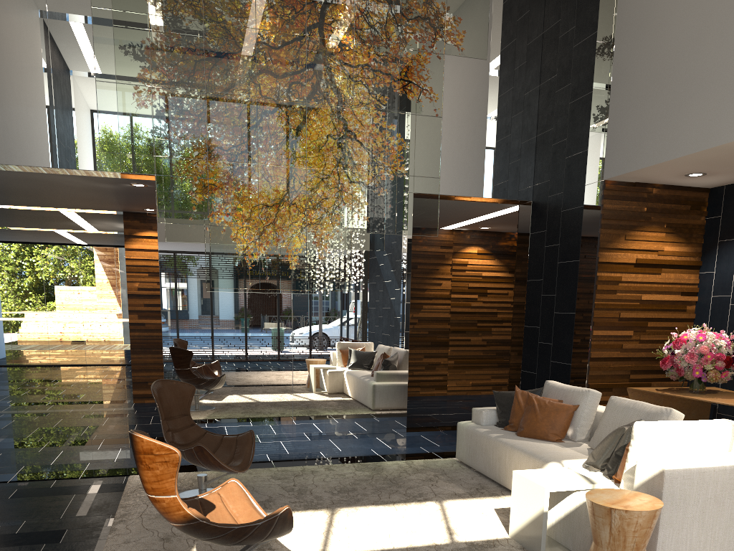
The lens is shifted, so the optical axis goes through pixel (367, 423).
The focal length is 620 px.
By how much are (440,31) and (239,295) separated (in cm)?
327

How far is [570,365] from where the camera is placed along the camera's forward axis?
6.86 m

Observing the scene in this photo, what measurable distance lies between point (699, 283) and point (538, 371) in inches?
76.1

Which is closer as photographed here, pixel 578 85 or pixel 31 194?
pixel 578 85

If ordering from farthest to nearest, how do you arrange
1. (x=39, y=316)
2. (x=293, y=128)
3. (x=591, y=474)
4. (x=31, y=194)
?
(x=39, y=316)
(x=31, y=194)
(x=293, y=128)
(x=591, y=474)

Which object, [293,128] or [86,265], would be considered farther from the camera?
[86,265]

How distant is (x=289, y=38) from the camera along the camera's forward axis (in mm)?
5590

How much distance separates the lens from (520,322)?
7853 millimetres

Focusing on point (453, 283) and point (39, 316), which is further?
point (39, 316)

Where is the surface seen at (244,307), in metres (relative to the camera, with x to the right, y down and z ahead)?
(-1.35, -1.28, 6.81)

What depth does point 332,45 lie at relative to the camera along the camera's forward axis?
5.70m

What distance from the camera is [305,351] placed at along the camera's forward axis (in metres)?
7.08

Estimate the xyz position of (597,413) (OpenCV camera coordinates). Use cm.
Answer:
(194, -9, 521)

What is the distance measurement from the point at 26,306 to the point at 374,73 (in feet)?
38.2

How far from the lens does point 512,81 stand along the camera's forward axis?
23.5 ft

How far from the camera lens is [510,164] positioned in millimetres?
7333

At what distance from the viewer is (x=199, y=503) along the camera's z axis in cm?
339

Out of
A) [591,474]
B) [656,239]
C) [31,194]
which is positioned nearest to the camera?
[591,474]

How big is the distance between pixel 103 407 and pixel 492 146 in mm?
6384

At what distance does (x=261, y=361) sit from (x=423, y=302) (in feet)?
14.0

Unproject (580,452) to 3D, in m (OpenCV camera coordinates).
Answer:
(1.66, 0.22, 4.82)

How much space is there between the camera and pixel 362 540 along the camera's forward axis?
4058 mm

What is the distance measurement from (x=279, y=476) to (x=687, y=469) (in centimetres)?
333
